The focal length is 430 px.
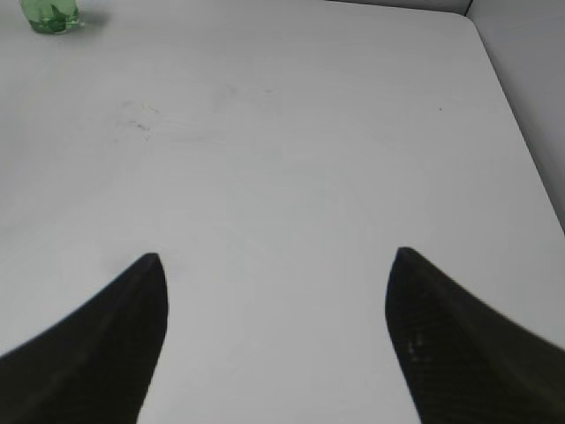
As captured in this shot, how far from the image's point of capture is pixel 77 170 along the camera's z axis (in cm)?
39.4

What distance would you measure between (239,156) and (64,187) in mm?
156

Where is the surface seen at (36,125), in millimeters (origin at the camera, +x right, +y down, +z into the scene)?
(-242, -68, 426)

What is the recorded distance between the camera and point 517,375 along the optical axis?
66 millimetres

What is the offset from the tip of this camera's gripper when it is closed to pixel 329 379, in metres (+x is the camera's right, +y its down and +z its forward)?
(0.032, 0.098, 0.172)

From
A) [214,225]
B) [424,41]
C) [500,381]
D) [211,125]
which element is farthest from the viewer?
[424,41]

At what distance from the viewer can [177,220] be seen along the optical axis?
366 mm

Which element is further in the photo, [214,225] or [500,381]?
[214,225]

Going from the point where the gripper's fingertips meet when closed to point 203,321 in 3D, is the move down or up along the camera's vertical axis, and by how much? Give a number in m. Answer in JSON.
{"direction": "down", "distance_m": 0.065}

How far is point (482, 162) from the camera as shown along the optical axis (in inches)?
17.17

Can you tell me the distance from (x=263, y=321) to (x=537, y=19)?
0.442 metres

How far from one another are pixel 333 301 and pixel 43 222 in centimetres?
24.2

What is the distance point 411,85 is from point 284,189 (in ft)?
0.741

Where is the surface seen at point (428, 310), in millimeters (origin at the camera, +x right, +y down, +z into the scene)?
(32, 25, 95)

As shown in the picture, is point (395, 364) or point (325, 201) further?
point (325, 201)

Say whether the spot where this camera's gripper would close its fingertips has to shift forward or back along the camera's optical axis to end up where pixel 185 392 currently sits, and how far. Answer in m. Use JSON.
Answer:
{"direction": "forward", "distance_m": 0.161}

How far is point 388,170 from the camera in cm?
42.0

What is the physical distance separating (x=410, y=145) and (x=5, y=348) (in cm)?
38.3

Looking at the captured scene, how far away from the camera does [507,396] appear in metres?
0.066

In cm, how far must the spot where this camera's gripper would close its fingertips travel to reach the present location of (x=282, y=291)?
21.6

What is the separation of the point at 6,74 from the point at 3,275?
257 mm

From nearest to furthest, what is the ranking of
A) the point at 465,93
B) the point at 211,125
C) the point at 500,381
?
the point at 500,381, the point at 211,125, the point at 465,93

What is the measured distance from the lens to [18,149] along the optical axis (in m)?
0.405

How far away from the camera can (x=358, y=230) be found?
372mm

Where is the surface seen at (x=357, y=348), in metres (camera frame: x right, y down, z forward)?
(0.052, 0.108, 0.308)

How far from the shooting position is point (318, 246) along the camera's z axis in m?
0.360

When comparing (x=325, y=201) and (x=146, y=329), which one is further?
(x=325, y=201)
